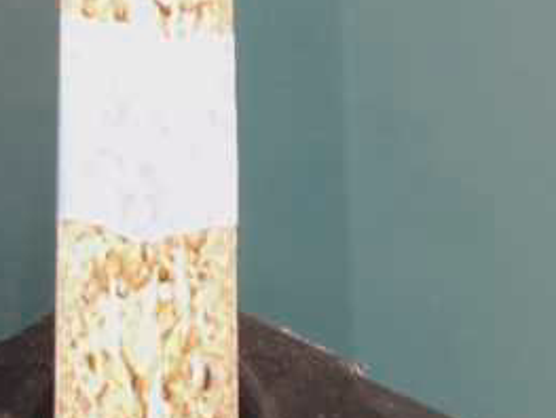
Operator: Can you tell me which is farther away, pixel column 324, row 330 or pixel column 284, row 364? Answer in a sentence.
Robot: That would be pixel column 324, row 330.
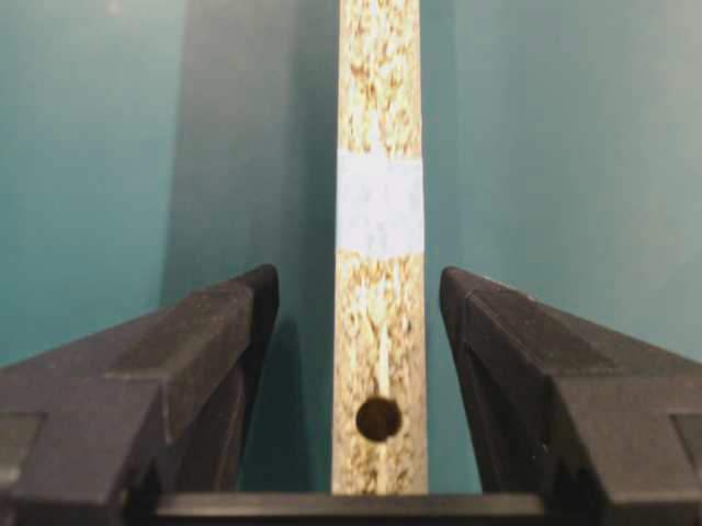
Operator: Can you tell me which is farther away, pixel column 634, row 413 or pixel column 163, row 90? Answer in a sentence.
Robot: That would be pixel column 163, row 90.
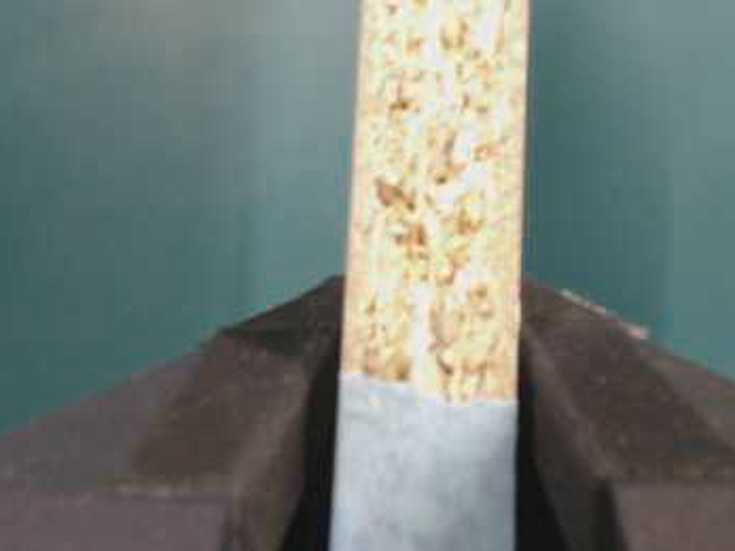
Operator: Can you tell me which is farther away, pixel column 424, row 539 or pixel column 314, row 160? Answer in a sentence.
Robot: That would be pixel column 314, row 160.
